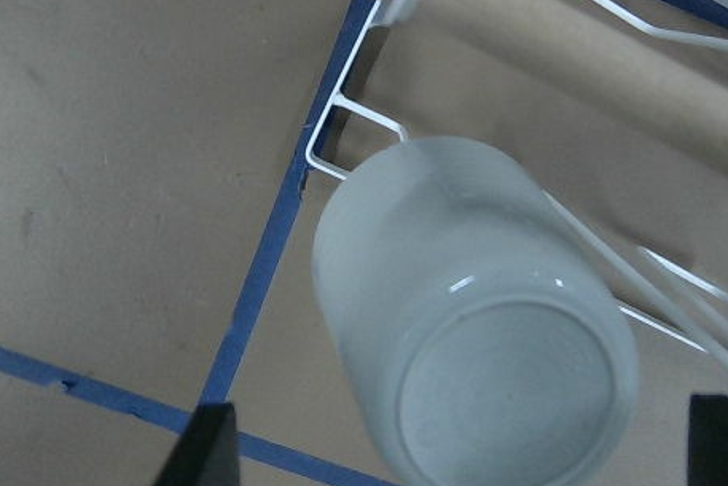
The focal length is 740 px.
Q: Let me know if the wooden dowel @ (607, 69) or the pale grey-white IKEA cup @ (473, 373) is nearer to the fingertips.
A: The pale grey-white IKEA cup
